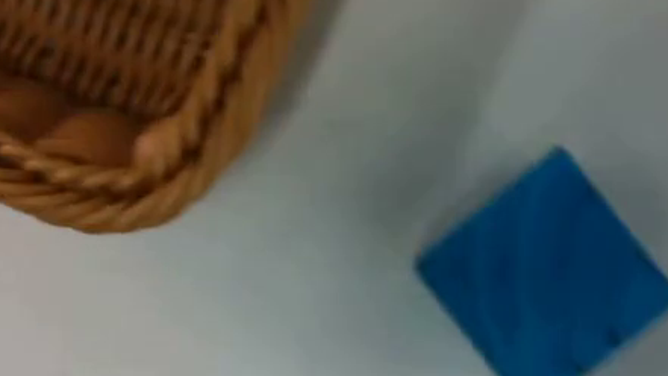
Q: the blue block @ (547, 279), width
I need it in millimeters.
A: 49
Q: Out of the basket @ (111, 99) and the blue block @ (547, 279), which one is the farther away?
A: basket
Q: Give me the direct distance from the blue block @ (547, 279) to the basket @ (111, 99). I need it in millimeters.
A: 139
